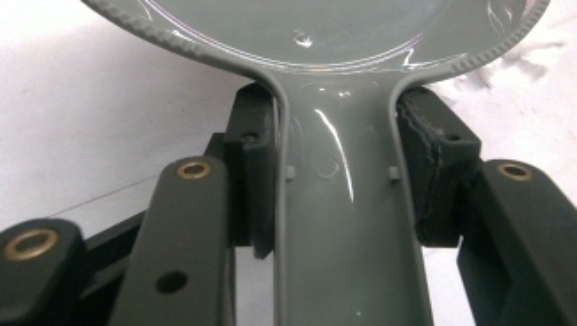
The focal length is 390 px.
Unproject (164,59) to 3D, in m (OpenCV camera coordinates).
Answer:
(-0.069, -0.058, 0.215)

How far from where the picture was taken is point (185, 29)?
111 mm

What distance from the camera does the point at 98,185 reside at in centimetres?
18.0

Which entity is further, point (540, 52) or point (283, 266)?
point (540, 52)

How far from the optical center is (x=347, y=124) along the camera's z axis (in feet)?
0.32

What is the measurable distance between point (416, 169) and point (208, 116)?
0.14 m

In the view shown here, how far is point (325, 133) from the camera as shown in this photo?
96 mm

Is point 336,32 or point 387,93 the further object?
point 336,32

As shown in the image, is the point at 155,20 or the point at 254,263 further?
the point at 254,263

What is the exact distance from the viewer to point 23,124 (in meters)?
0.19

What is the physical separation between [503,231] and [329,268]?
0.111ft

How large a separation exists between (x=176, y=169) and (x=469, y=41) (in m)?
0.09

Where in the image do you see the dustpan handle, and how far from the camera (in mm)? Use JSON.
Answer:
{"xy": [343, 236], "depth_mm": 83}

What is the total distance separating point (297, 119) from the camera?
0.10 m

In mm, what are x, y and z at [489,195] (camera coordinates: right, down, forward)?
(38, 6, 71)

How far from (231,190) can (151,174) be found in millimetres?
115

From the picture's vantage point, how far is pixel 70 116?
192mm

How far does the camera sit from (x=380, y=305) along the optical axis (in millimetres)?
76
